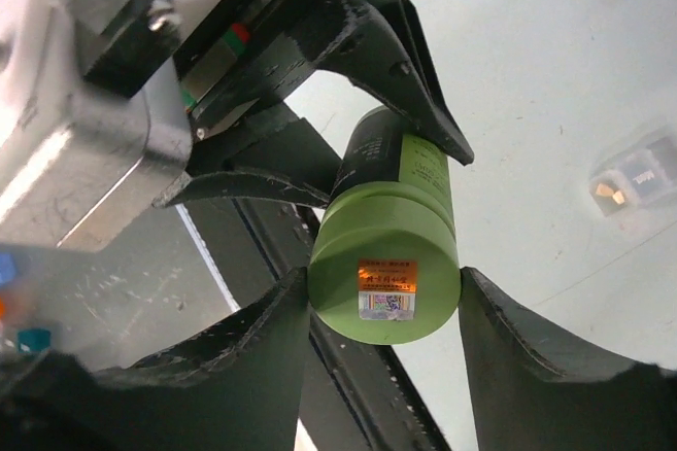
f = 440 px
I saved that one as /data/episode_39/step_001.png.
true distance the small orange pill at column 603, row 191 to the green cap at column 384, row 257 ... 0.317 metres.
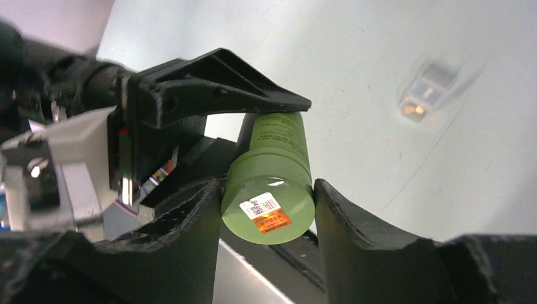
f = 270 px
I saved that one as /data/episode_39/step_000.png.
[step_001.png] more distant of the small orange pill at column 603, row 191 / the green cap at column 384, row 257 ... The small orange pill.
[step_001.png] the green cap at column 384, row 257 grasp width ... 0.043 metres.
